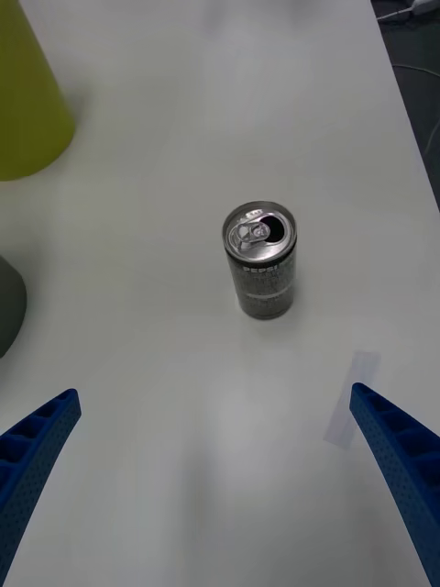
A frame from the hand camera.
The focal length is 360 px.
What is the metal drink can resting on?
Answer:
The can is resting on a white table.
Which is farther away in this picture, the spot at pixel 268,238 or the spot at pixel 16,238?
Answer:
spot at pixel 16,238
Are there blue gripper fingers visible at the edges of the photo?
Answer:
Yes, blue gripper fingers are visible at the lower left and lower right edges.
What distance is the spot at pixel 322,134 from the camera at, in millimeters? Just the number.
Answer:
424
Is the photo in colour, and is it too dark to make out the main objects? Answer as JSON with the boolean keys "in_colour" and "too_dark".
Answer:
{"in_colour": true, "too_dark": false}
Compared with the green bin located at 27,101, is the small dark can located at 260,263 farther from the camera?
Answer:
no
